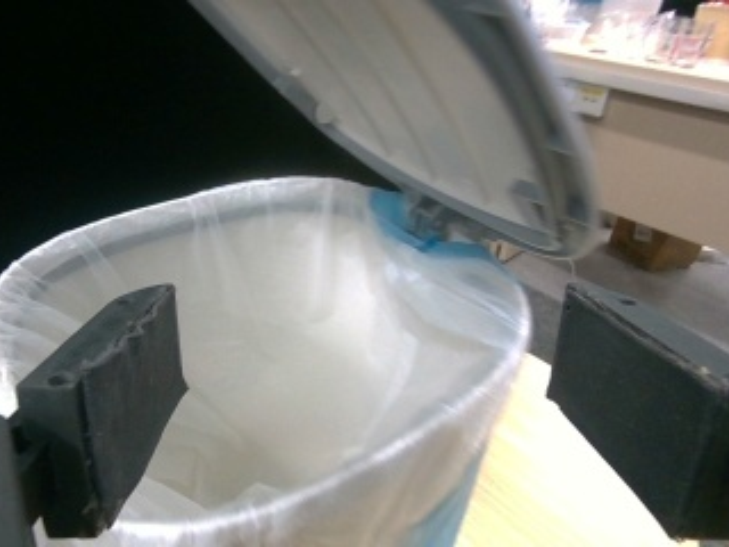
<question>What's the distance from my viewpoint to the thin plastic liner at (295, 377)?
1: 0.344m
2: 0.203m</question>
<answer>1</answer>
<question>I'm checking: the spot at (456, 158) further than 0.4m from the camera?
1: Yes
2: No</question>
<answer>2</answer>
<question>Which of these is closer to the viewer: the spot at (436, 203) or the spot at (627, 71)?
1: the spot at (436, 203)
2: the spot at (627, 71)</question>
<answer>1</answer>
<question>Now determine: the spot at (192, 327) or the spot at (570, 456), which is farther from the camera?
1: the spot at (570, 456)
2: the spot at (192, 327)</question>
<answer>1</answer>
